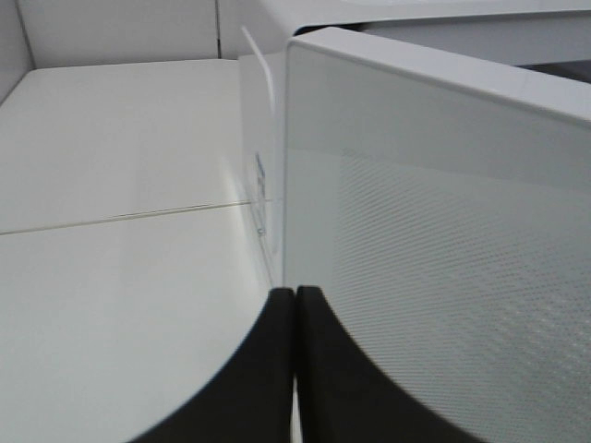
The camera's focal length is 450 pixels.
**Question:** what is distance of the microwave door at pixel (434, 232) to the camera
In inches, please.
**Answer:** Close to 7.7 in.

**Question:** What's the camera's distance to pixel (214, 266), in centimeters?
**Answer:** Depth: 46.5 cm.

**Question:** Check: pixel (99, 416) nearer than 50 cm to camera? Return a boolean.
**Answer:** True

